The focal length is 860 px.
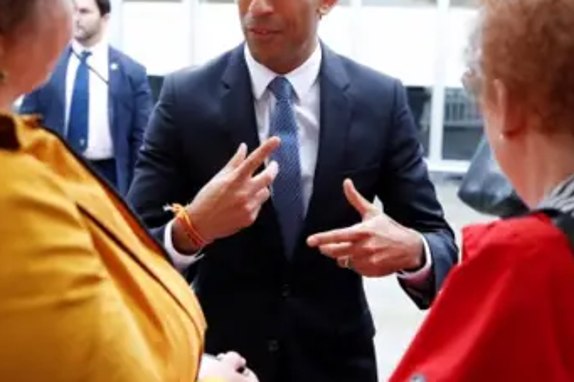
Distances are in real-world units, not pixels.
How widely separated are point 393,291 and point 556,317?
15.2 feet

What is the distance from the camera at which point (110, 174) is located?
4.73 m

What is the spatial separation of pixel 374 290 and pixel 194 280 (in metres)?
3.58

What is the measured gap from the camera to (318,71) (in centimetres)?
206

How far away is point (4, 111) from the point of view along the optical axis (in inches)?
36.9

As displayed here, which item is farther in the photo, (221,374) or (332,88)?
(332,88)

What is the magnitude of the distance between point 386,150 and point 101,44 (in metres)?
3.30

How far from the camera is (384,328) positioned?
478 centimetres

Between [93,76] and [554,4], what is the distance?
4.11 meters

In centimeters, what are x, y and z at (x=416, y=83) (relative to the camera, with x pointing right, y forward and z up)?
(140, 924, 116)

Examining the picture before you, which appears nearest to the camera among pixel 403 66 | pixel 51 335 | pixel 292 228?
pixel 51 335

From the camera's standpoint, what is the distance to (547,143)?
1041mm

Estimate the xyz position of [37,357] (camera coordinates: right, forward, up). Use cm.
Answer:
(-24, 84, -16)

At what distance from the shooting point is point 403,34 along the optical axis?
920 cm

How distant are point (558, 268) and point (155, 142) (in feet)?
4.24

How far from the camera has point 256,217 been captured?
189 cm

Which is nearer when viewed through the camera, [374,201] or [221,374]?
[221,374]

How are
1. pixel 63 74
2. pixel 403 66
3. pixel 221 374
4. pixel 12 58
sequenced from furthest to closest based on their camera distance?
pixel 403 66, pixel 63 74, pixel 221 374, pixel 12 58

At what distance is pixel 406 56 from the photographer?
9198mm

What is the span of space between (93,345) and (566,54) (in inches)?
23.8

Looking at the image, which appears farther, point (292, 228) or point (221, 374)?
point (292, 228)

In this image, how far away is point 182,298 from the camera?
1124mm

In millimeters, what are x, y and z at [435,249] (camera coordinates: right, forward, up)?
(331, 1922, -131)
